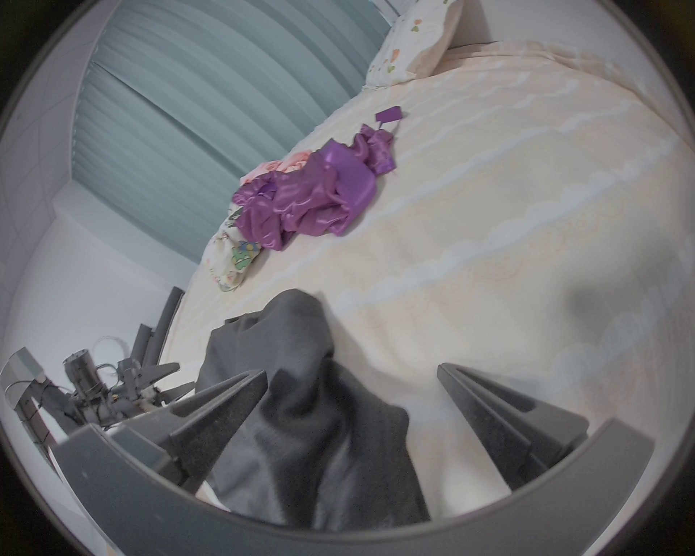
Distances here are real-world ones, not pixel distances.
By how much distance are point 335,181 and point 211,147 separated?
1.776 meters

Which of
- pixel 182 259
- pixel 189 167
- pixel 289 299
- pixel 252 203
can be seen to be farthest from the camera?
pixel 182 259

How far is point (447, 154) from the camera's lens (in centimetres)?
14.8

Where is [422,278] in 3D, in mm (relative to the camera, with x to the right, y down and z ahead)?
(47, 0, 112)

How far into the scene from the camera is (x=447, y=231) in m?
0.115

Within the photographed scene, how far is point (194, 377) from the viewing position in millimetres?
304

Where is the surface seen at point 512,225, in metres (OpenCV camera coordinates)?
(0.099, -0.031, 0.087)

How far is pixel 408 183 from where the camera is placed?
0.538ft

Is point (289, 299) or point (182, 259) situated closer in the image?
point (289, 299)

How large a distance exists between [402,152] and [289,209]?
15.2cm

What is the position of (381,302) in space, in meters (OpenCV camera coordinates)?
(0.023, 0.016, 0.124)

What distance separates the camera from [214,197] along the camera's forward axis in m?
1.545

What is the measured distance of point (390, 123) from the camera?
0.858 ft

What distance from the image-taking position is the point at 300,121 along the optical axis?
1101mm

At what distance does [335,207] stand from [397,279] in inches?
4.32

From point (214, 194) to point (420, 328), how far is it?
83.85 inches

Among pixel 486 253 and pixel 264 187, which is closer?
pixel 486 253

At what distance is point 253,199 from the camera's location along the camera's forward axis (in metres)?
0.233

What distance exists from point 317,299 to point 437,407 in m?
0.120

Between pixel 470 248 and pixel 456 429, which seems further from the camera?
pixel 470 248

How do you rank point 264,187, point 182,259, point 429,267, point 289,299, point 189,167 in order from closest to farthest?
point 429,267 → point 289,299 → point 264,187 → point 189,167 → point 182,259

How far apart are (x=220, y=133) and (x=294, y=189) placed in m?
1.660

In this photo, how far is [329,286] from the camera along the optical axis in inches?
6.51
